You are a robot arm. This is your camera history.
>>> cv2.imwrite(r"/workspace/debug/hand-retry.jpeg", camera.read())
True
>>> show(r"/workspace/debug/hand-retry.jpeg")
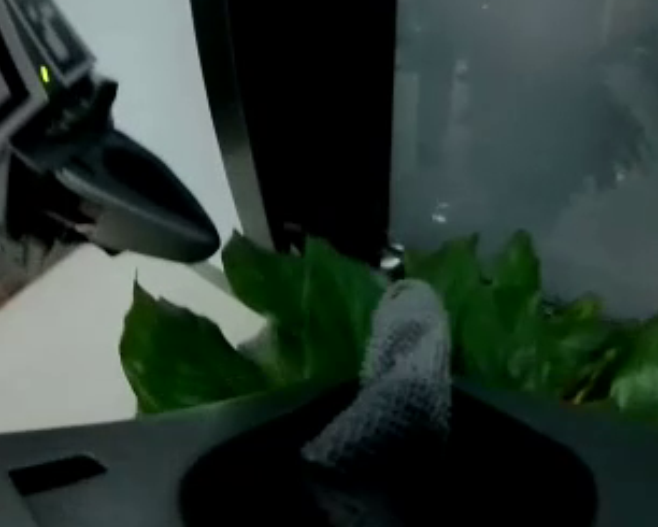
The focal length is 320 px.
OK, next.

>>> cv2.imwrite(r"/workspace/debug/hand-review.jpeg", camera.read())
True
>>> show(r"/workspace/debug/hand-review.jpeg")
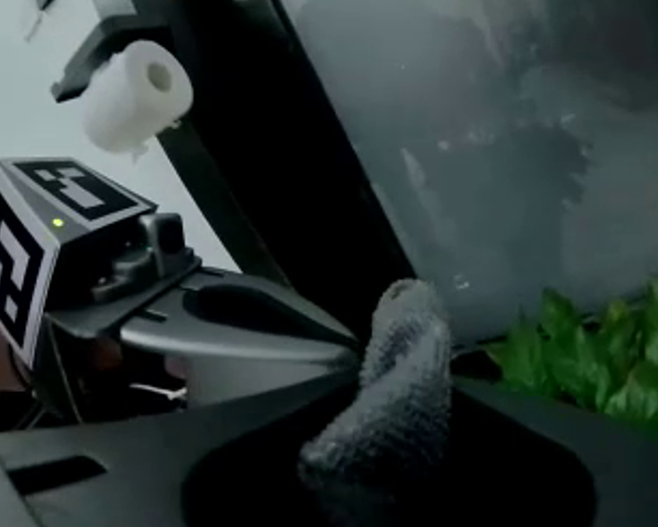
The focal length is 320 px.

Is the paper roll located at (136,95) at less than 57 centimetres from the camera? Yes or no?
Yes.

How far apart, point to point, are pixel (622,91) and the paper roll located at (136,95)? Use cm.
68.3

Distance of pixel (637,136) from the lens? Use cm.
36.4

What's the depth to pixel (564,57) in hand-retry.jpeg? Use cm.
28.4

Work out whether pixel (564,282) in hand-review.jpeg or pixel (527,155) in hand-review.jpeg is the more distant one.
pixel (564,282) in hand-review.jpeg

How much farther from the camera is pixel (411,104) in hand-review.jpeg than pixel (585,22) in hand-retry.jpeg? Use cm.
24.5

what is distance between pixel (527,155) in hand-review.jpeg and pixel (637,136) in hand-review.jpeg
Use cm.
20.6

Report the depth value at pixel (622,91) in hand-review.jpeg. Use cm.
33.3

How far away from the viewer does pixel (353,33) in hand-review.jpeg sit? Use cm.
43.8

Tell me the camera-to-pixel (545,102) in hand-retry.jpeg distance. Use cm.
34.1

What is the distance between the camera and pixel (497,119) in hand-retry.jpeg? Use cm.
40.3

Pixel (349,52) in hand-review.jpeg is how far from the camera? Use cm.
46.0

